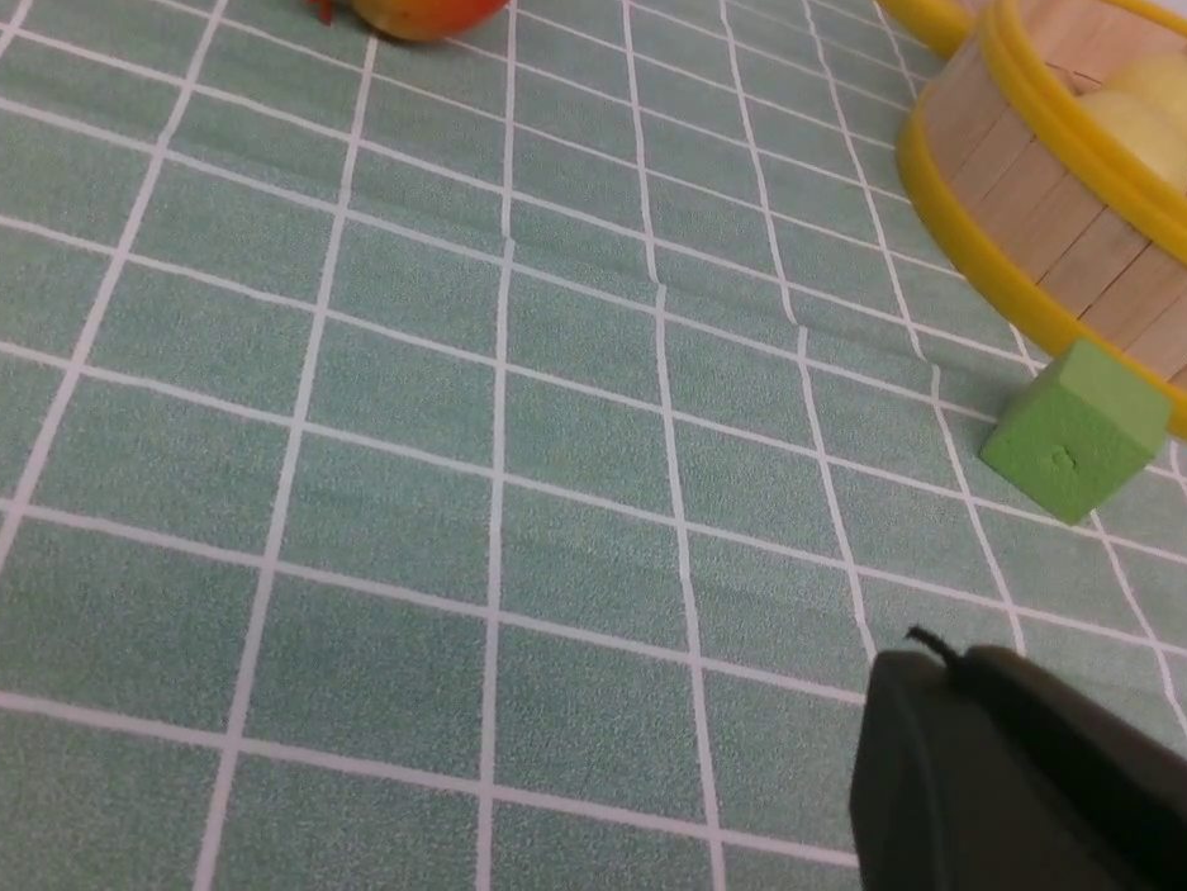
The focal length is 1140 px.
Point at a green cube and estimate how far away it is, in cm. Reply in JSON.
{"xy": [1081, 432], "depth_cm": 32.1}
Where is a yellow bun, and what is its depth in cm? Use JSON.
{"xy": [1131, 122], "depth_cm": 40.5}
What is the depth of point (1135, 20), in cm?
50.2
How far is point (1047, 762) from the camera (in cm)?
9.5
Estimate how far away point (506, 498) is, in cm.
25.7
